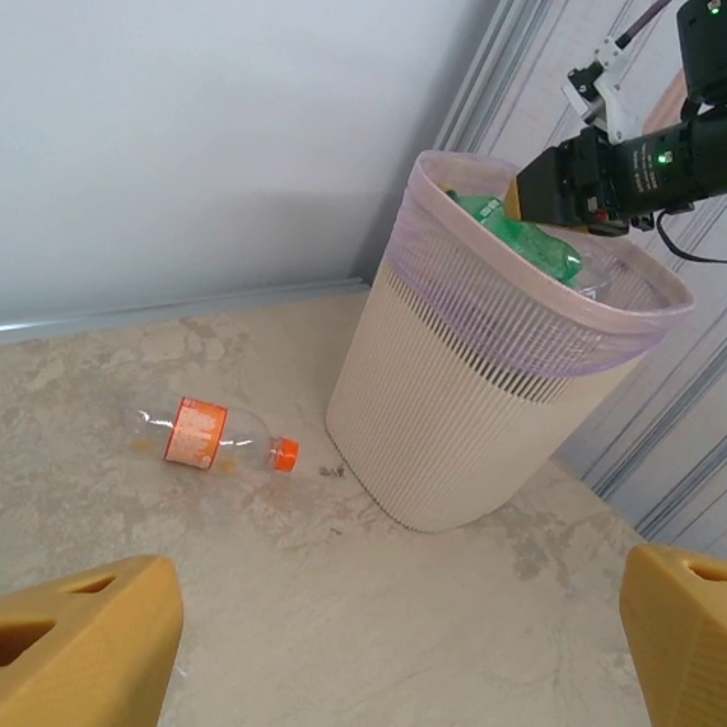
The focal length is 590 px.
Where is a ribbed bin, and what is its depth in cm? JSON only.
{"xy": [479, 362], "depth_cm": 47.1}
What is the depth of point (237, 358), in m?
0.688
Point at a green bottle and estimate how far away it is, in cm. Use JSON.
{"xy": [550, 253], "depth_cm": 48.8}
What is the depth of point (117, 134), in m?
0.613
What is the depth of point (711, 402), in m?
0.723
